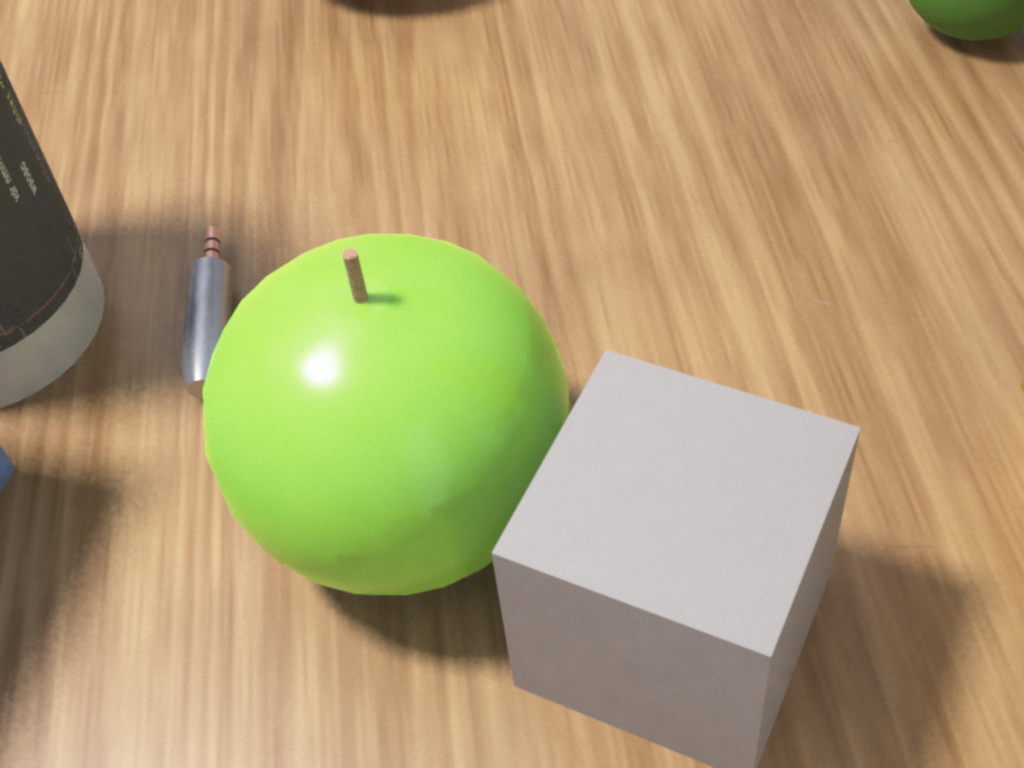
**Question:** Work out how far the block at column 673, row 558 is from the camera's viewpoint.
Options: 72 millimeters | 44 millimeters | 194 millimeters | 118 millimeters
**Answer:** 194 millimeters

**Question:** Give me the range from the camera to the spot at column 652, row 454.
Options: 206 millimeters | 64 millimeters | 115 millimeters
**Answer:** 206 millimeters

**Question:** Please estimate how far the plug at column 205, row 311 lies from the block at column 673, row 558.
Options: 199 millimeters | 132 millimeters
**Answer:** 132 millimeters

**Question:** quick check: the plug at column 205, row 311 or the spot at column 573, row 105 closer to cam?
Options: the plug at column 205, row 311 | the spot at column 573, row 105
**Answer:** the plug at column 205, row 311

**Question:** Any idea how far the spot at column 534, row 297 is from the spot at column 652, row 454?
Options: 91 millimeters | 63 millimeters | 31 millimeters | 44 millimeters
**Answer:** 91 millimeters

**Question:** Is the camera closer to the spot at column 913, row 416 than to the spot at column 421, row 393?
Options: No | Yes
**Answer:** No

